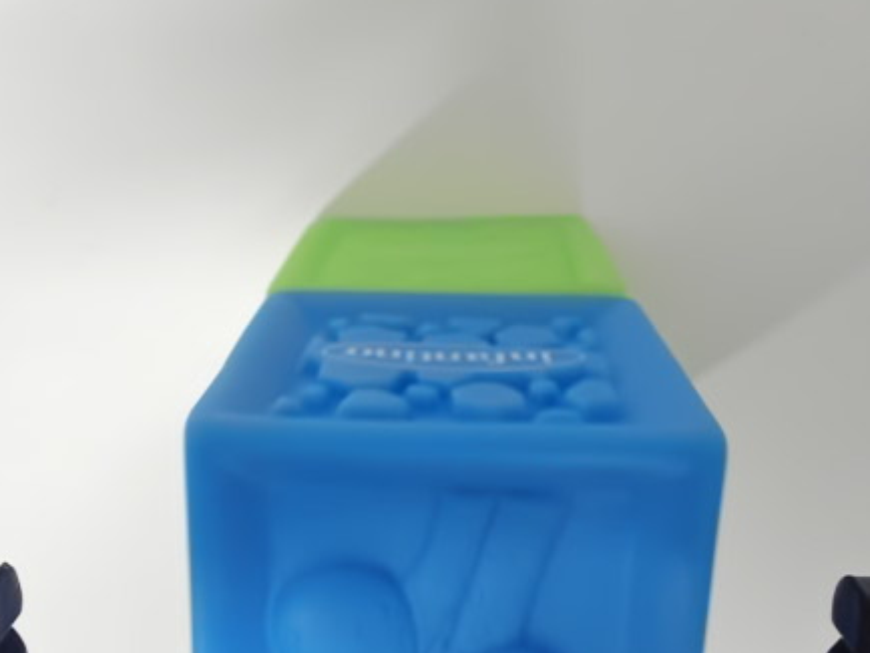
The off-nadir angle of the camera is 17 degrees.
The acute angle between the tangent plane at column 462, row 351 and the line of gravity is 2 degrees.
